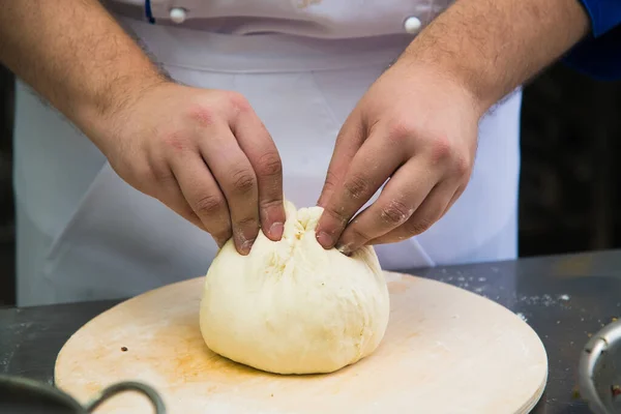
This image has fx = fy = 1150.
The raw dough and the spot at (620, 258): which of them is farther from the lens?
=> The spot at (620, 258)
Between the raw dough located at (295, 301) and the spot at (17, 347), how far is it?
=> About 272 mm
Find the distance between the spot at (330, 17) and the camera.
=> About 1144 mm
I want to know how far the spot at (471, 56) is from the camera.
=> About 1054 mm
How far is the spot at (330, 17) to the spot at (471, 56)?
=> About 164 mm
the camera and the spot at (17, 347) less than 3000 mm apart? Write 1 for yes and 0 for no.
=> 1
